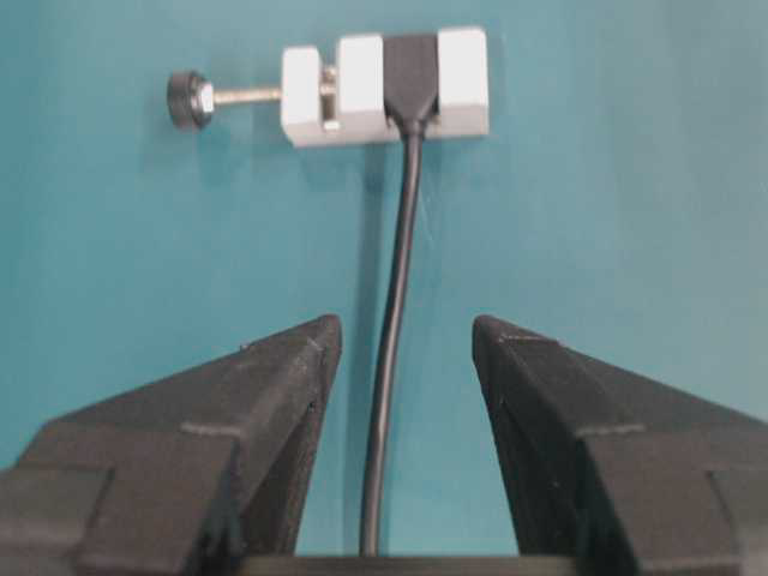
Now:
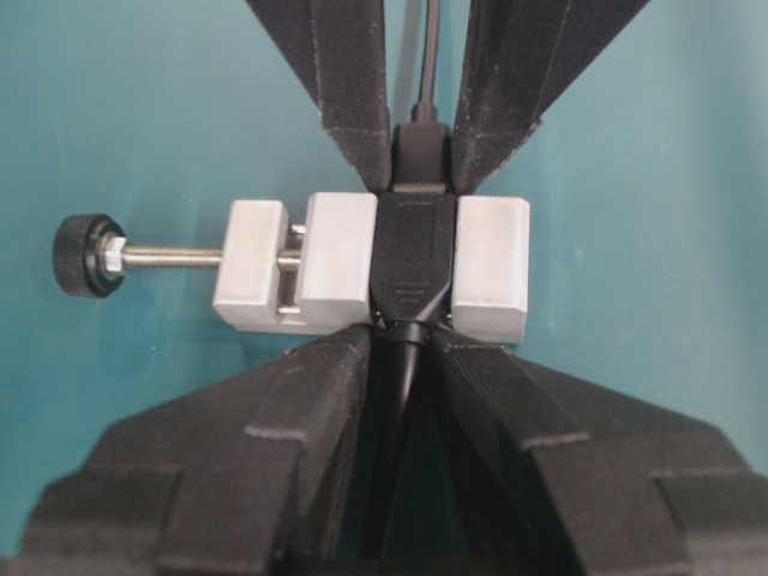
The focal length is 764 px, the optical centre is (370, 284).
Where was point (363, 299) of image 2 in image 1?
[380, 108]
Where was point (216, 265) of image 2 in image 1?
[278, 100]
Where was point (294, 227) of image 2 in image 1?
[327, 69]
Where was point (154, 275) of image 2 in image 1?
[231, 115]
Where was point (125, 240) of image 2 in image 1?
[212, 87]
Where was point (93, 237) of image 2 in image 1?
[192, 87]
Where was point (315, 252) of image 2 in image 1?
[344, 78]
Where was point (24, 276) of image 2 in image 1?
[138, 126]
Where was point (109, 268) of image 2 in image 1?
[206, 108]
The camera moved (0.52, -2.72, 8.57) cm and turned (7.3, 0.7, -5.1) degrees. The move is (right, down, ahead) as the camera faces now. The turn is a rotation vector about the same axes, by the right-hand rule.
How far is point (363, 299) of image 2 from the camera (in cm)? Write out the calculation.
Match in image 1: (380, 108)
Lens distortion: small
With the camera's turn undone = (380, 108) rotated by (-7.3, -0.7, 5.1) degrees = (382, 209)
Shift in y = 209 − 299 = -90 px
Pixels from centre = 209 − 284 = -75 px
Depth = (focal length × move down − pixels from centre × move ahead) / shift = (764 × (-2.72) − (-75) × 8.57) / (-90) = (-2078.08 − (-642.75)) / (-90) = -1435.33 / (-90) = 15.9 cm
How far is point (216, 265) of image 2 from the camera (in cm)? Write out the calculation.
Match in image 1: (278, 100)
Lens distortion: small
With the camera's turn undone = (278, 100) rotated by (-7.3, -0.7, 5.1) degrees = (283, 193)
Shift in y = 193 − 265 = -72 px
Pixels from centre = 193 − 284 = -91 px
Depth = (focal length × move down − pixels from centre × move ahead) / shift = (764 × (-2.72) − (-91) × 8.57) / (-72) = (-2078.08 − (-779.87)) / (-72) = -1298.21 / (-72) = 18.0 cm
